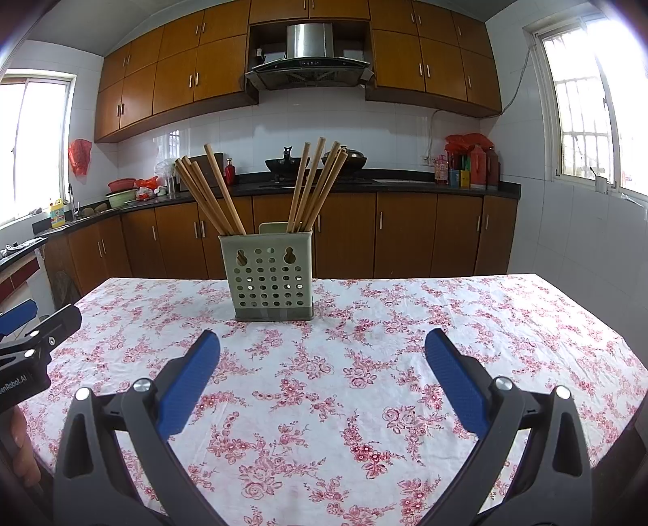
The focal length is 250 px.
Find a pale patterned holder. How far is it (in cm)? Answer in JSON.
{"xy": [268, 269], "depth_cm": 34.7}
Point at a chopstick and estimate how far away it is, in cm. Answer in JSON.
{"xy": [233, 208], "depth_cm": 29.7}
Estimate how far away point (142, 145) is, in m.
1.750
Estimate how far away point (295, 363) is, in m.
0.289
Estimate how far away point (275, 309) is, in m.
0.374
